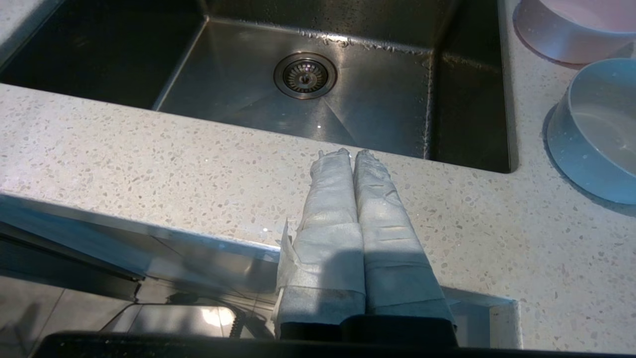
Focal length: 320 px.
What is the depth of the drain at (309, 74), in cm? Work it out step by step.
Actual size ≈ 11.7 cm
Edge pixels: (274, 80), (335, 70)
Size in pixels = √((335 - 274)² + (80 - 70)²) = 62 px
Depth = focal length × actual size / size in pixels = 320 × 11.7 / 62 = 60.4 cm
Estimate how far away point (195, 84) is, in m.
0.589
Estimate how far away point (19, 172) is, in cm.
25.2
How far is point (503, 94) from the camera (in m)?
0.311
